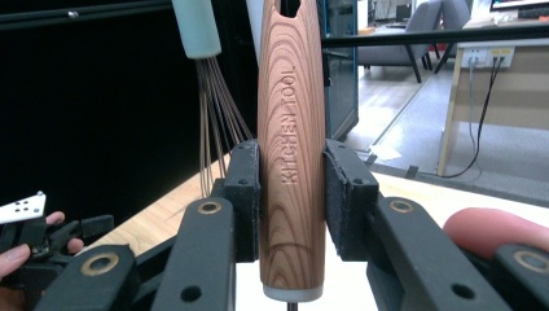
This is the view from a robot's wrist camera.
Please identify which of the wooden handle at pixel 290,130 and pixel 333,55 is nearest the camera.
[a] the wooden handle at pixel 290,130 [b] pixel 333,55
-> [a]
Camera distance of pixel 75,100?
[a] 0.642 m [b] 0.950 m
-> [b]
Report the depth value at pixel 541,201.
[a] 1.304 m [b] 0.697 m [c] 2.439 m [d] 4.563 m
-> [a]
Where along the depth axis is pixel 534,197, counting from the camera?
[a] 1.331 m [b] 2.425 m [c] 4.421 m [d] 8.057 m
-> [a]
